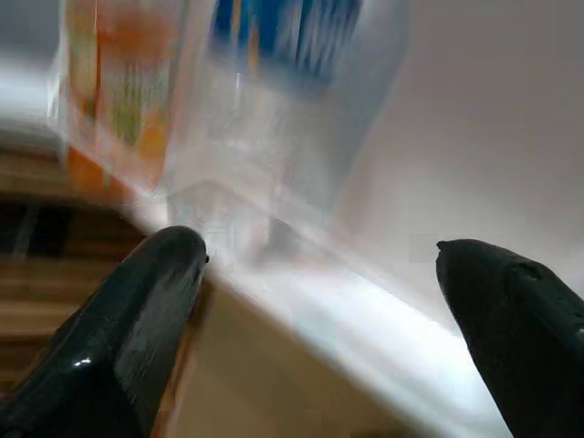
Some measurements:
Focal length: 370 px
How much farther away does the spot at pixel <318, 182> sit than the spot at pixel <550, 287>?
A. 0.312m B. 0.153m
B. 0.153m
How much farther away does the spot at pixel <370, 58> sit than the spot at pixel <121, 279>?
A. 0.120m B. 0.062m
A. 0.120m
How much farther away does the spot at pixel <380, 180> sit than the spot at pixel <498, 392>?
A. 0.206m B. 0.131m C. 0.083m
B. 0.131m
Estimate how far the spot at pixel <498, 392> lies from the spot at pixel <318, 182> in the physical scene.
A. 0.401m B. 0.155m C. 0.249m D. 0.096m
B. 0.155m
How far into the scene is the spot at pixel <346, 224>, counting from the camera?
A. 0.451m B. 0.922m C. 0.220m D. 0.108m
C. 0.220m
distance from the spot at pixel <550, 287> to the spot at pixel <380, 180>?
A. 0.102m B. 0.146m
B. 0.146m
